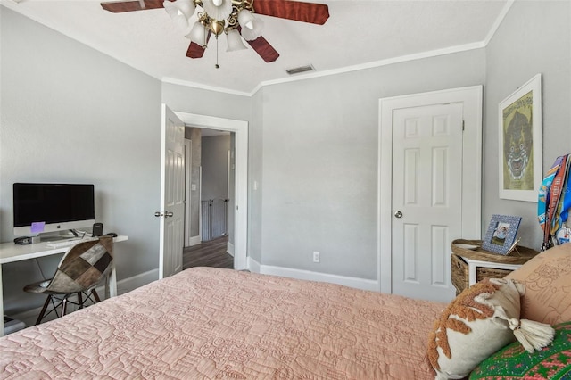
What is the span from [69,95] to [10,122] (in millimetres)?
511

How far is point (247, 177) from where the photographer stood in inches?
145

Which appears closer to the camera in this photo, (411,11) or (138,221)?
(411,11)

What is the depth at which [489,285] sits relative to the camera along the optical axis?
2.52ft

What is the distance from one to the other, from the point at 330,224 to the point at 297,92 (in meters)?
1.60

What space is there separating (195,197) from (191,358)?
4834mm

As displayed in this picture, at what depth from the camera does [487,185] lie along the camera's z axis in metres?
2.33

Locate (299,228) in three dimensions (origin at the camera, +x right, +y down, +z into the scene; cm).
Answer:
(17, 46, 322)

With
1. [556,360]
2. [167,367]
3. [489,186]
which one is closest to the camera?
[556,360]

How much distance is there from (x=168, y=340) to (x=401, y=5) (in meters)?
2.46

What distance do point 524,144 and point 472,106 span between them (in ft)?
3.06

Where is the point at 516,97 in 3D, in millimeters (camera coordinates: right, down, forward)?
(1493, -598, 1748)

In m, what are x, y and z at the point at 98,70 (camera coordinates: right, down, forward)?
(-1.81, -1.17, 2.62)

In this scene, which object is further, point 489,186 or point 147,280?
point 147,280

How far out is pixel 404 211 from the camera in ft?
8.83

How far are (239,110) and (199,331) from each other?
3.10m

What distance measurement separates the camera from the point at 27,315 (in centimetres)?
216

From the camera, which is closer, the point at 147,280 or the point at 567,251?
the point at 567,251

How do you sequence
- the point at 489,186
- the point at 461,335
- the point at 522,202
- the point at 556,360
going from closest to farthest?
the point at 556,360, the point at 461,335, the point at 522,202, the point at 489,186

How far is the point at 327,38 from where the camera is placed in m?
2.38

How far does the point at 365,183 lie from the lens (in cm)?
288

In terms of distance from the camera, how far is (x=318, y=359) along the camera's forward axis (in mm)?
861

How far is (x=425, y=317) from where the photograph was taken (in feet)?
3.66
